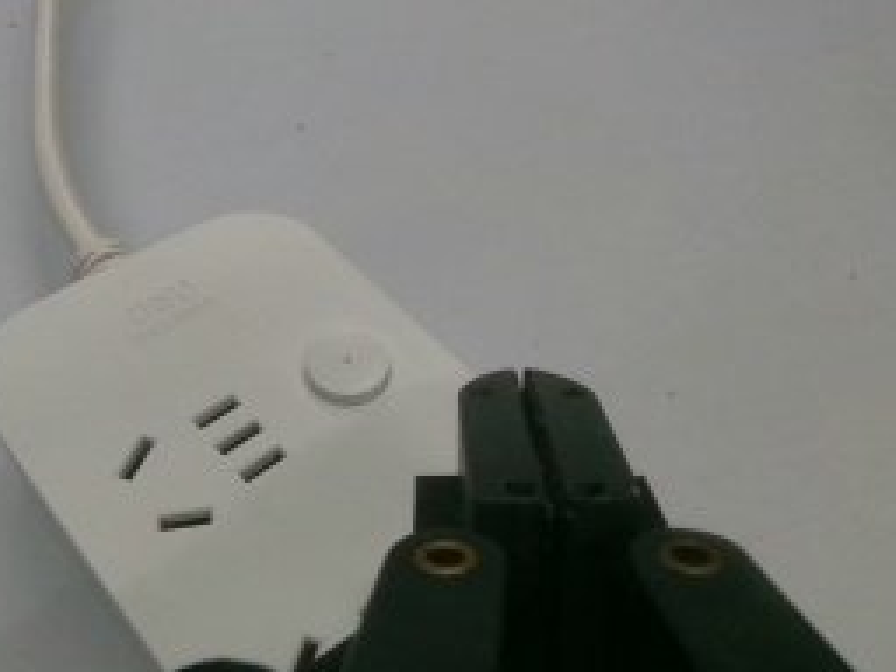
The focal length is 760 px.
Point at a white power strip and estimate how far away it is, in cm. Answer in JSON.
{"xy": [215, 393], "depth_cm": 12.5}
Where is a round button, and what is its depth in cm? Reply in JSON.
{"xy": [344, 358], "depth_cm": 13.0}
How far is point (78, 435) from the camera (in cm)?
11.8
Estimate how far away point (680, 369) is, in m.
0.180
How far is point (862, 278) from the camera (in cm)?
20.5
